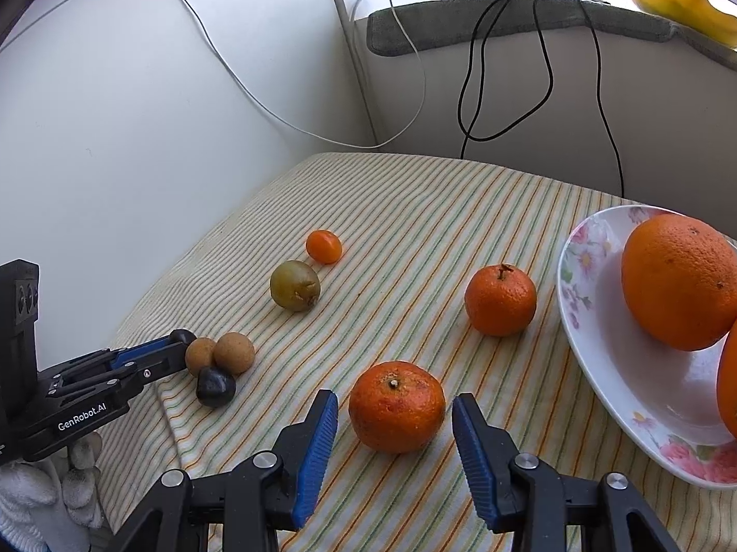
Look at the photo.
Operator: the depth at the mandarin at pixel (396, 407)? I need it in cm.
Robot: Approximately 11.0 cm.
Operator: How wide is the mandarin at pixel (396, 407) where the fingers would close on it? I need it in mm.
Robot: 37 mm, roughly.
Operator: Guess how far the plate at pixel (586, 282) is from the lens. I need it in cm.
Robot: I'd say 14.2 cm.
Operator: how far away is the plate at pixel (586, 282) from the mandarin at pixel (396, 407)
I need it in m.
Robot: I get 0.115 m.
